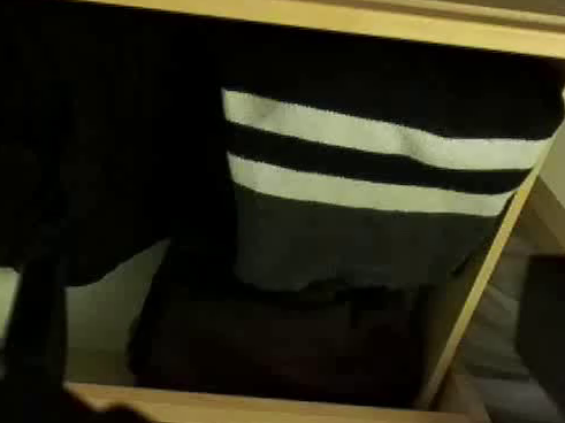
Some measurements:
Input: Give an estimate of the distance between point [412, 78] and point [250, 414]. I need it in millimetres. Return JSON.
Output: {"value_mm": 377}
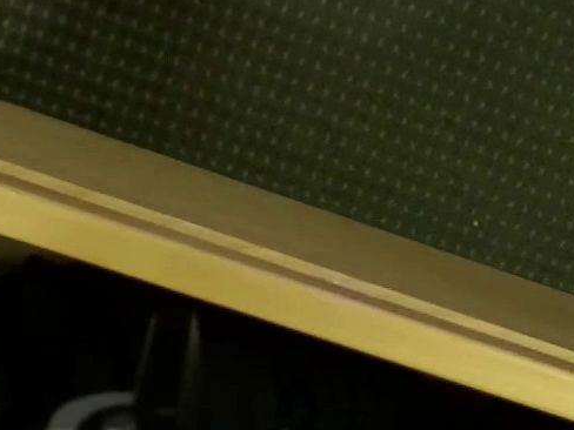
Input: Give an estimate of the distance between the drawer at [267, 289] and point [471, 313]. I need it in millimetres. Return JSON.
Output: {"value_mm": 104}
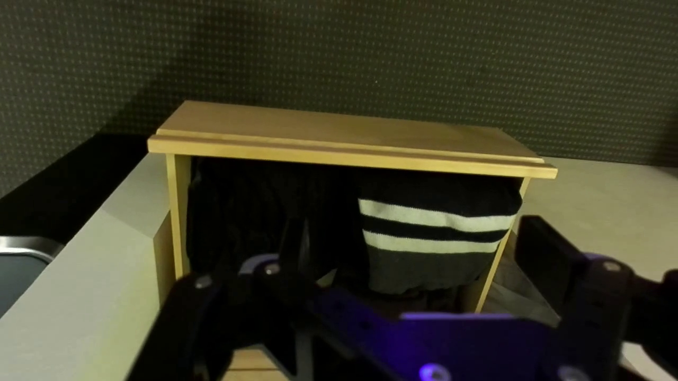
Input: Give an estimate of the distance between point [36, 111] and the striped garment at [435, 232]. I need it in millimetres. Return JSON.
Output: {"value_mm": 1245}
